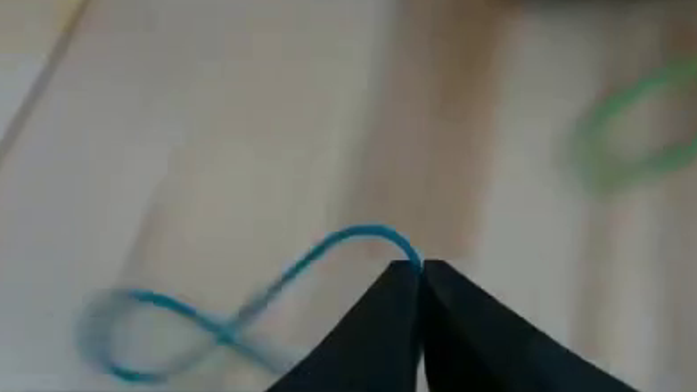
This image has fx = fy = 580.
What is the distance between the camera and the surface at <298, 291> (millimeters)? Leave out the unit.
152
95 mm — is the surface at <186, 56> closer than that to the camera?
No.
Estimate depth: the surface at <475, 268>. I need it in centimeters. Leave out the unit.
16.2
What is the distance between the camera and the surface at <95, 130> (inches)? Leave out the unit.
6.3
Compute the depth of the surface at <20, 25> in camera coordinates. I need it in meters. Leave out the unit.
0.170
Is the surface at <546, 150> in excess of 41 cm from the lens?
No.
